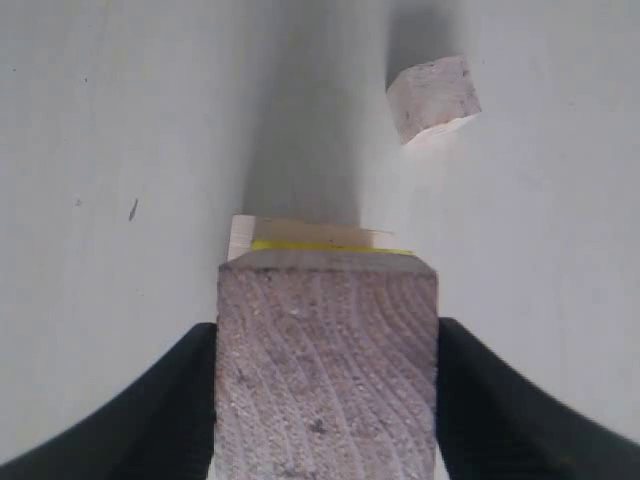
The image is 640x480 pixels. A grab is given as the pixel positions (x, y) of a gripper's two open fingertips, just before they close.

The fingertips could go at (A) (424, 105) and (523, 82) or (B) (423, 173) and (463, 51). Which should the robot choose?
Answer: B

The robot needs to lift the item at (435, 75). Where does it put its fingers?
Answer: [[416, 49], [443, 164]]

